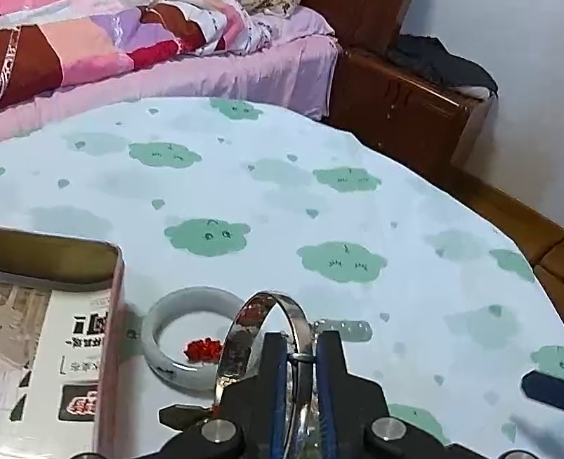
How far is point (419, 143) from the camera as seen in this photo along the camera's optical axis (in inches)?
57.31

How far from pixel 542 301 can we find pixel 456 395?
6.03 inches

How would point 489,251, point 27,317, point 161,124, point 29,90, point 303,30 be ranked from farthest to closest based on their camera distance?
1. point 303,30
2. point 29,90
3. point 161,124
4. point 489,251
5. point 27,317

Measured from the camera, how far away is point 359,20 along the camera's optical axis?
1524mm

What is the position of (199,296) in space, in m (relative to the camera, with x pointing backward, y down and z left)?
(-0.275, 0.044, 0.053)

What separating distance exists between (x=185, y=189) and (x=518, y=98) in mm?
1632

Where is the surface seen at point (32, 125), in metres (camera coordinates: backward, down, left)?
(-0.738, -0.206, 0.495)

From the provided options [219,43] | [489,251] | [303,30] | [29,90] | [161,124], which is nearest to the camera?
[489,251]

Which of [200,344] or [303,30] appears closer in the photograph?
[200,344]

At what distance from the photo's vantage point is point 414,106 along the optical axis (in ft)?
4.652

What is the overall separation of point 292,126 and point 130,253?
0.269 m

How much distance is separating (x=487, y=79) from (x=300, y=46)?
71.5cm

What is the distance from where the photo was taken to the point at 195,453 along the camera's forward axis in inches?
2.87

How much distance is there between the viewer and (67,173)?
35.7 cm

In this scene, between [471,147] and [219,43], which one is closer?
[219,43]

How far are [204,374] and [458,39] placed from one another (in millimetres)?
1775

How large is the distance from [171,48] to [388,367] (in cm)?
104.5

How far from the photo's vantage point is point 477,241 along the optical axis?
39.4 centimetres

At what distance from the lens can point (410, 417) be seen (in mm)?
239

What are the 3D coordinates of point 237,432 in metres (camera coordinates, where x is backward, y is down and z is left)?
(-0.079, 0.040, 0.009)

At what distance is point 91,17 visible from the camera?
3.063 ft

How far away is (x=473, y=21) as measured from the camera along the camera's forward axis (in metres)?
1.495
